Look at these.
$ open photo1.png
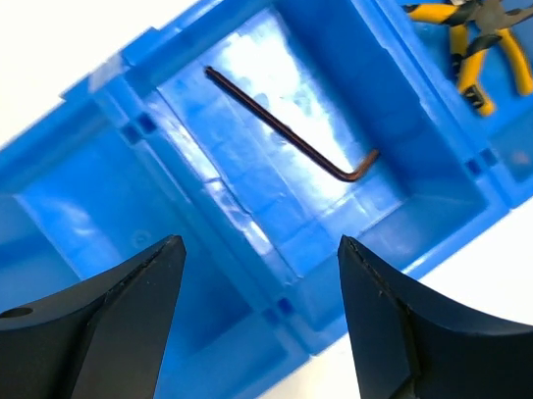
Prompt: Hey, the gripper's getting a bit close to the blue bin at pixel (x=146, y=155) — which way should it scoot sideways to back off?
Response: right

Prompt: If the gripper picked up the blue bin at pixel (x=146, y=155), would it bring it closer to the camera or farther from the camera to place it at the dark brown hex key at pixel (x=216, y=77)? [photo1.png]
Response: farther

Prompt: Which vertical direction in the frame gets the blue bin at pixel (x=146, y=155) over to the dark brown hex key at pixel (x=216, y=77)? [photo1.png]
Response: up

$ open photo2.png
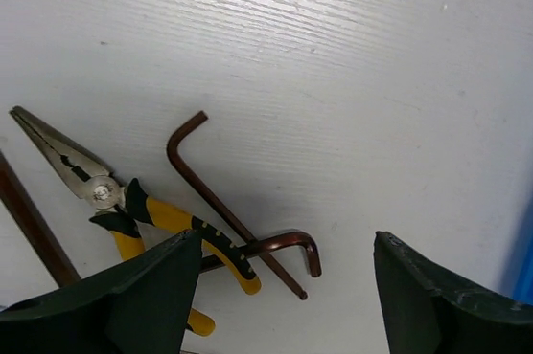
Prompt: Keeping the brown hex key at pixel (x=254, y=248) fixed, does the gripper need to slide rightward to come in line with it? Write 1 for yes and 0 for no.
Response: 0

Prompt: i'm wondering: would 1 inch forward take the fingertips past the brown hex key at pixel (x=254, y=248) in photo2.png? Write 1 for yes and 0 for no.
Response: 0

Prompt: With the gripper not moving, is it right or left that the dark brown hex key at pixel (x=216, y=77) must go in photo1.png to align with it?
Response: right

